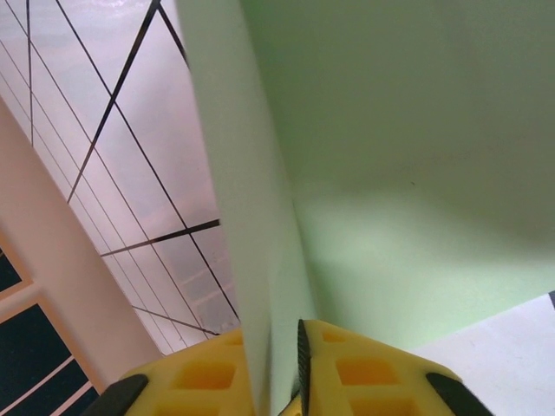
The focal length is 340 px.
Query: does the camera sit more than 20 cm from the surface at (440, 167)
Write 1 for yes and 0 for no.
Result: 0
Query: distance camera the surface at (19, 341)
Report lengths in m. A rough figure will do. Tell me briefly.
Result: From the viewpoint of this photo, the surface at (19, 341) is 0.53 m away.
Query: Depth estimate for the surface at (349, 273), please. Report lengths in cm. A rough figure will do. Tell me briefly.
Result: The camera is separated from the surface at (349, 273) by 14 cm.
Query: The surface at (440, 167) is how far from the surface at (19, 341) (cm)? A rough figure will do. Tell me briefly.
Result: The Euclidean distance from the surface at (19, 341) to the surface at (440, 167) measures 66 cm.
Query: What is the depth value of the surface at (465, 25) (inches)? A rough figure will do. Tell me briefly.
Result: The surface at (465, 25) lies at roughly 3 in from the camera.
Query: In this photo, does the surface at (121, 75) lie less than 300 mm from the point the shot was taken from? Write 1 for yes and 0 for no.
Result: 1
